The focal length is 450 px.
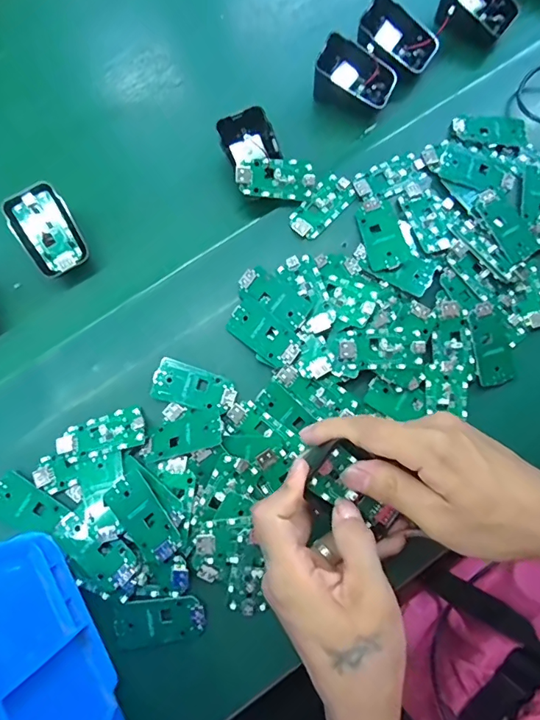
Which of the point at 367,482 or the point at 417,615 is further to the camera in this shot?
the point at 417,615

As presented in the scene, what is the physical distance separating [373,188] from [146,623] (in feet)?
1.253

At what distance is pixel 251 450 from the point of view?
0.334m

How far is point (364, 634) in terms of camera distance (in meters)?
0.234

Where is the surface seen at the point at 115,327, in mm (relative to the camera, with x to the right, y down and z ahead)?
(-127, -26, 372)

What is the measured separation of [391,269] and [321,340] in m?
0.082

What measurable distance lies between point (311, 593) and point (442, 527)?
79 millimetres

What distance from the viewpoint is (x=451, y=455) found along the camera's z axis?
0.246 metres

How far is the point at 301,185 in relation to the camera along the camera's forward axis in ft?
1.236

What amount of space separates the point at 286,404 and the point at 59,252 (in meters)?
0.220

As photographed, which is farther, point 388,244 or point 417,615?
point 417,615

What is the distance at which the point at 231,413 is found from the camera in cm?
34.7

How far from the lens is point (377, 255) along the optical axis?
0.366 metres

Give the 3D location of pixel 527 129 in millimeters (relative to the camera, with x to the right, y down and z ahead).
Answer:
(225, -202, 397)

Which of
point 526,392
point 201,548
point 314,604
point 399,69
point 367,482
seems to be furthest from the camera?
point 399,69

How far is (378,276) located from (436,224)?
0.068 metres

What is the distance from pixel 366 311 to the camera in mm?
338

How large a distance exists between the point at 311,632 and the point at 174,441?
0.515 ft

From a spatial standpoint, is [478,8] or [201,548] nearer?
[201,548]

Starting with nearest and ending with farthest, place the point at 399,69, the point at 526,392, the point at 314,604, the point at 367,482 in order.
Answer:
the point at 314,604, the point at 367,482, the point at 526,392, the point at 399,69

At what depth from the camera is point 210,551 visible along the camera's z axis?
12.38 inches

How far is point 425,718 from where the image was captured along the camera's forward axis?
0.385 meters

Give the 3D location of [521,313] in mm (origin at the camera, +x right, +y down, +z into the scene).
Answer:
(203, -38, 367)
